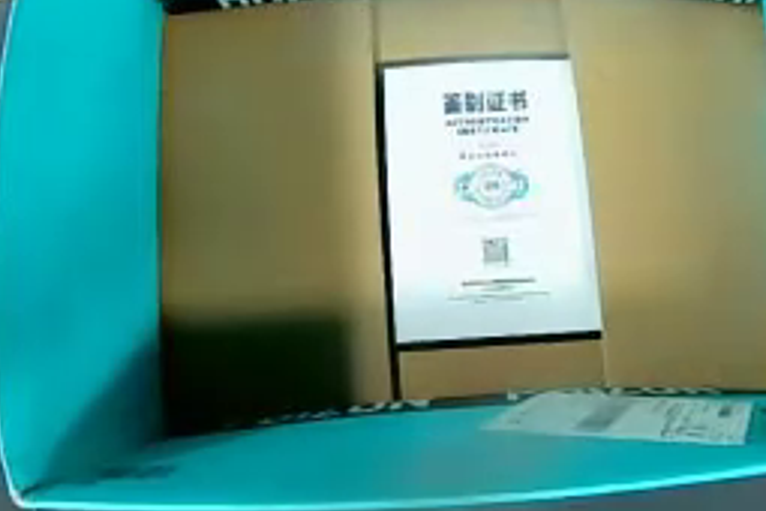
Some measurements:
Kindly provide the distance between the shoebox at <533, 169> and the paper label at <491, 238>. Answer in a sentence. Answer: As the crow flies, the shoebox at <533, 169> to the paper label at <491, 238> is 1.8 in.
open gripper how much for the paper label at <491, 238>? Answer in a sentence. Answer: The paper label at <491, 238> is roughly 4.4 in across.
Compute the depth of the paper label at <491, 238> in camera coordinates. Answer in a sentence. Answer: In camera coordinates, the paper label at <491, 238> has a depth of 13.5 in.
Tell me the distance between the camera and the shoebox at <533, 169>. Answer in a sentence. Answer: From the lens, the shoebox at <533, 169> is about 13.5 in away.
